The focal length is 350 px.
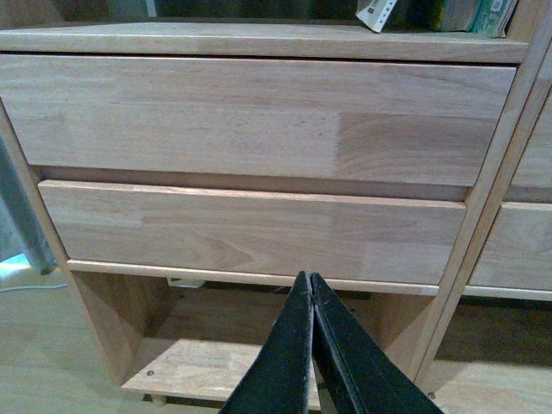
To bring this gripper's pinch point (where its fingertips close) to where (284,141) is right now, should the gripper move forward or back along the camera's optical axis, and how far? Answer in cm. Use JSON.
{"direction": "forward", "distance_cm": 28.4}

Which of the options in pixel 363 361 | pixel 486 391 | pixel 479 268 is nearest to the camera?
pixel 363 361

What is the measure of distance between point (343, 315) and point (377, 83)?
0.316 m

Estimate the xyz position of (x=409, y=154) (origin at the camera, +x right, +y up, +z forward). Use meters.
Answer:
(0.149, 0.064, 0.382)

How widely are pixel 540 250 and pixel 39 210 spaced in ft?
2.227

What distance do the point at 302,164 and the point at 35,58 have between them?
0.309m

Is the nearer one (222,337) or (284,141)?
(284,141)

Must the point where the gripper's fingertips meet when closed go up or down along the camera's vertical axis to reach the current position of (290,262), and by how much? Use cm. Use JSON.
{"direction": "down", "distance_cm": 4.9}

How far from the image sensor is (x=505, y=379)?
71.8 cm

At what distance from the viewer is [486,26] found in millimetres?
370

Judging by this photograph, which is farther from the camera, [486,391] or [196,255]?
[486,391]

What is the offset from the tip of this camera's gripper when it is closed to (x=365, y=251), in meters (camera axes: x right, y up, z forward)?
(0.111, -0.031, 0.358)

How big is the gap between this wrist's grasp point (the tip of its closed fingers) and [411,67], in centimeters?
30.7

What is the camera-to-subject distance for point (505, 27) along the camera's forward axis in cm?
35.0

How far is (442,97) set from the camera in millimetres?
345

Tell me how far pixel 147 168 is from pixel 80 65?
12.9 centimetres

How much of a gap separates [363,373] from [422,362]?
2.037 feet

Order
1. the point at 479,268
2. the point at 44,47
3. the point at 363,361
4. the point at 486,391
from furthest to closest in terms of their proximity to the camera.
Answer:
the point at 486,391 → the point at 479,268 → the point at 44,47 → the point at 363,361

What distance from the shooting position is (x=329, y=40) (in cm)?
32.8

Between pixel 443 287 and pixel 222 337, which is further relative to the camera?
pixel 222 337

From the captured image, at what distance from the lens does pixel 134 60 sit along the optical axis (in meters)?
0.354

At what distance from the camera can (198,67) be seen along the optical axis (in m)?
0.352

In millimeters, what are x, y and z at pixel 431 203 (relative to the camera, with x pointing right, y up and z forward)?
(190, 11, 418)

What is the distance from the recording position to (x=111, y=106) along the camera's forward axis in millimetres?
384

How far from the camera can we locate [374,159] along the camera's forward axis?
1.275ft

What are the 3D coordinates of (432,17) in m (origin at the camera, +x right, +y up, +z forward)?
(0.191, 0.237, 0.416)

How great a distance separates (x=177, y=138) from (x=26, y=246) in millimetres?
944
